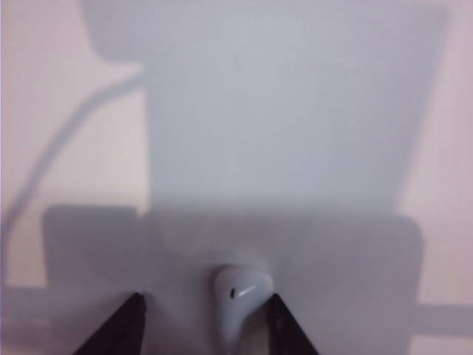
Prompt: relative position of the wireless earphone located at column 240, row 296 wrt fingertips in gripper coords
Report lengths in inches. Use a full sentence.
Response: The move that takes the tool tip to the wireless earphone located at column 240, row 296, in its own frame, is 0.3 in right, 0.1 in up and 0.1 in forward.

